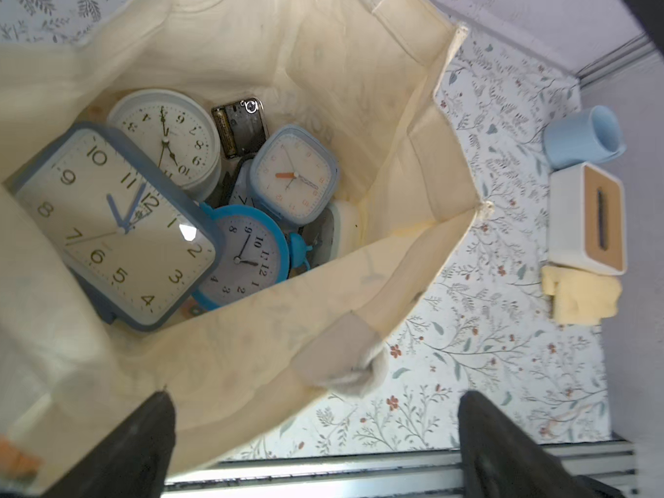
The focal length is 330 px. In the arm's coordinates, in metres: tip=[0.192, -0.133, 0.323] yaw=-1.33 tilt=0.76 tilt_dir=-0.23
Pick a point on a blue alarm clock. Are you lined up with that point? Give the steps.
Blue alarm clock: at (257, 261)
Going straight down, the gripper lands at: (213, 320)
Offset right in the image ~ 0.030 m
Offset up in the image ~ 0.060 m
Image right, in the arm's axes = (cos(yaw), sin(yaw)) = (cos(-1.33), sin(-1.33)) = (0.238, -0.971)
Image up, in the arm's axes = (-sin(yaw), cos(yaw)) = (0.971, 0.238)
Move = offset right * image right + offset up * image up = 0.030 * (0.238, -0.971) + 0.060 * (0.971, 0.238) = (0.065, -0.015) m
Goal = tip + move = (0.192, -0.133) + (0.065, -0.015) = (0.257, -0.148) m
Length of the move = sqrt(0.065**2 + (-0.015)**2) = 0.067 m
Lined up (within 0.02 m)? 0.067 >= 0.02, so no
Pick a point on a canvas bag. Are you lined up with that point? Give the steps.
Canvas bag: at (270, 15)
Going straight down, the gripper lands at: (213, 320)
Offset right in the image ~ 0.015 m
Offset up in the image ~ 0.246 m
Image right, in the arm's axes = (cos(yaw), sin(yaw)) = (cos(-1.33), sin(-1.33)) = (0.238, -0.971)
Image up, in the arm's axes = (-sin(yaw), cos(yaw)) = (0.971, 0.238)
Move = offset right * image right + offset up * image up = 0.015 * (0.238, -0.971) + 0.246 * (0.971, 0.238) = (0.242, 0.044) m
Goal = tip + move = (0.192, -0.133) + (0.242, 0.044) = (0.434, -0.089) m
Length of the move = sqrt(0.242**2 + 0.044**2) = 0.246 m
Lined up (within 0.02 m)? 0.246 >= 0.02, so no
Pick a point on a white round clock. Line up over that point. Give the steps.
White round clock: at (166, 123)
Going straight down, the gripper lands at: (213, 320)
Offset right in the image ~ -0.061 m
Offset up in the image ~ 0.172 m
Image right, in the arm's axes = (cos(yaw), sin(yaw)) = (cos(-1.33), sin(-1.33)) = (0.238, -0.971)
Image up, in the arm's axes = (-sin(yaw), cos(yaw)) = (0.971, 0.238)
Move = offset right * image right + offset up * image up = -0.061 * (0.238, -0.971) + 0.172 * (0.971, 0.238) = (0.152, 0.100) m
Goal = tip + move = (0.192, -0.133) + (0.152, 0.100) = (0.344, -0.033) m
Length of the move = sqrt(0.152**2 + 0.100**2) = 0.182 m
Already lined up (within 0.02 m)? 0.182 >= 0.02, so no
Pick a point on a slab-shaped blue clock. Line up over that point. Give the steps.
Slab-shaped blue clock: at (137, 241)
Going straight down, the gripper lands at: (213, 320)
Offset right in the image ~ -0.072 m
Offset up in the image ~ 0.067 m
Image right, in the arm's axes = (cos(yaw), sin(yaw)) = (cos(-1.33), sin(-1.33)) = (0.238, -0.971)
Image up, in the arm's axes = (-sin(yaw), cos(yaw)) = (0.971, 0.238)
Move = offset right * image right + offset up * image up = -0.072 * (0.238, -0.971) + 0.067 * (0.971, 0.238) = (0.048, 0.086) m
Goal = tip + move = (0.192, -0.133) + (0.048, 0.086) = (0.240, -0.047) m
Length of the move = sqrt(0.048**2 + 0.086**2) = 0.098 m
Already lined up (within 0.02 m)? 0.098 >= 0.02, so no
